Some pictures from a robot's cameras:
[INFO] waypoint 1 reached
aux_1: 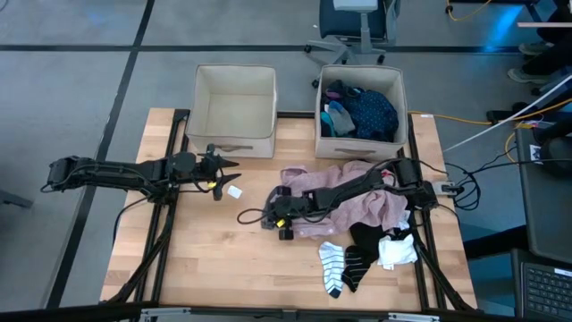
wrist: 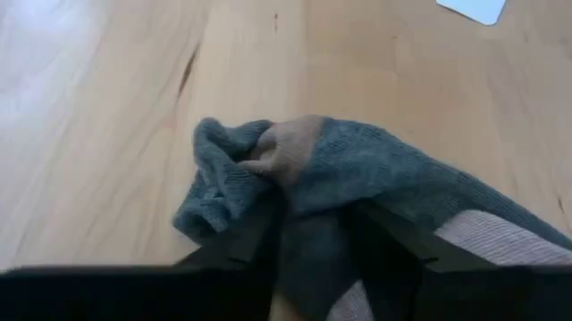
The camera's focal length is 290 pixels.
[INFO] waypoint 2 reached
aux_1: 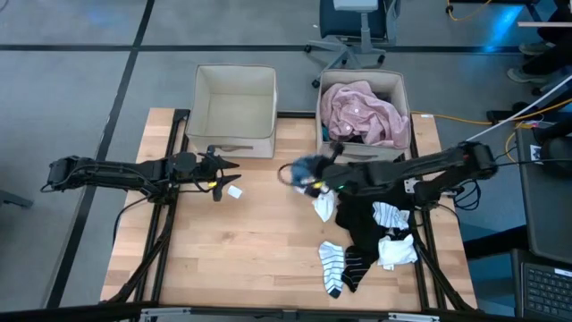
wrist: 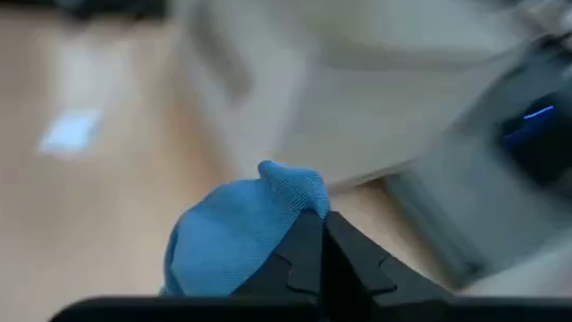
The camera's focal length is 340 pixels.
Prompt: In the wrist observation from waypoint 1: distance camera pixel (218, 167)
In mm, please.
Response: 101 millimeters.

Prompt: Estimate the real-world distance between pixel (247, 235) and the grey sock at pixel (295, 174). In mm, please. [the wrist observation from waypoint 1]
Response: 34 millimeters.

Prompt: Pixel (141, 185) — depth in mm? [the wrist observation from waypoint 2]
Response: 336 millimeters.

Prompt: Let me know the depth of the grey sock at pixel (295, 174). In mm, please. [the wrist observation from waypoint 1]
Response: 99 millimeters.

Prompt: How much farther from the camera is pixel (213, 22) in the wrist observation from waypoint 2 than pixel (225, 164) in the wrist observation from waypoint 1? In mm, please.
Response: 244 millimeters.

